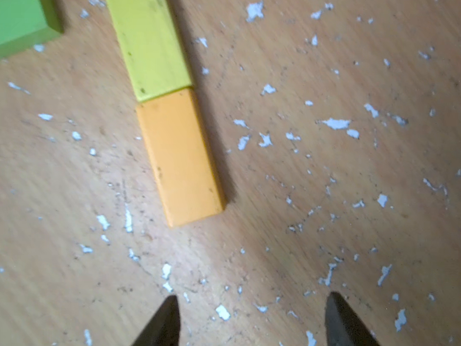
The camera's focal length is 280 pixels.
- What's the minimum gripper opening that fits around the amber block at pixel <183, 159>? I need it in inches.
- I'd put it at 1.2 in.
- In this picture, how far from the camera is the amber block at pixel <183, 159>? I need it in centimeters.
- That's 14.0 cm.
